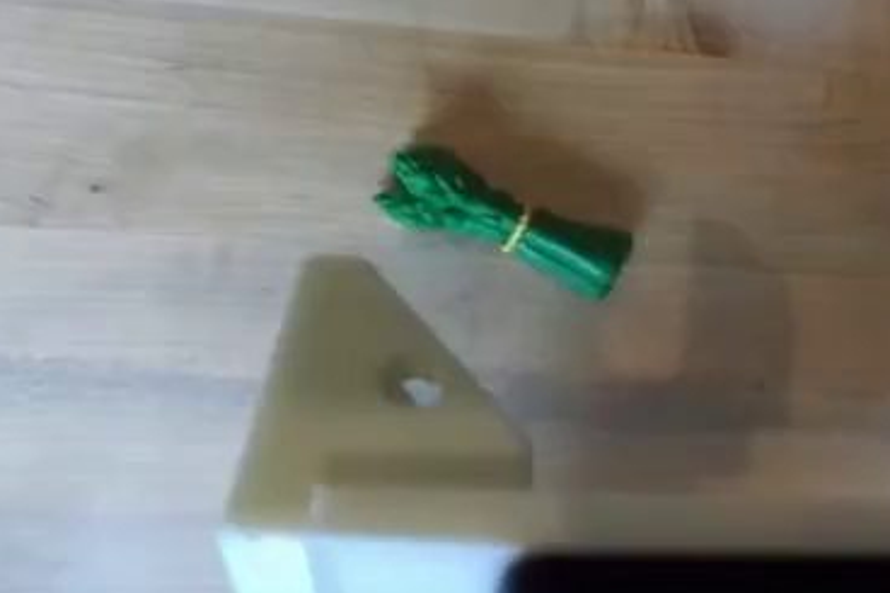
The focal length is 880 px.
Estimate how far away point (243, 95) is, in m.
0.35
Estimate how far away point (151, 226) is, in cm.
33.2
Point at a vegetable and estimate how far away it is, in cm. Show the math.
Pixel: (494, 223)
Endpoints: (391, 172), (619, 272)
Size in the image = √((619 - 391)² + (272 - 172)²) = 249 px
Physical size ≈ 9.4 cm
Depth = focal length · physical size / size in the image = 880 · 9.4 / 249 = 33.2 cm
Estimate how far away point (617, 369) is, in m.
0.35
